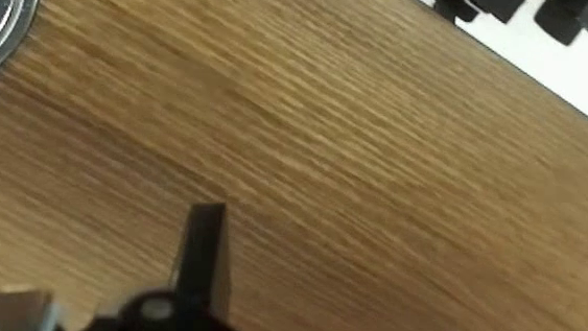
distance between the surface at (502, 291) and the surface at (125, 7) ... 21.0 centimetres.
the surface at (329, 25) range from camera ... 30.9 centimetres.
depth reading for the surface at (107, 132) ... 31.1 centimetres.
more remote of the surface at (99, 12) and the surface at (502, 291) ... The surface at (502, 291).
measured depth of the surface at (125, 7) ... 29.8 centimetres.
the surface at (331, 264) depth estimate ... 34.0 centimetres.
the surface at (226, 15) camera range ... 30.3 centimetres.
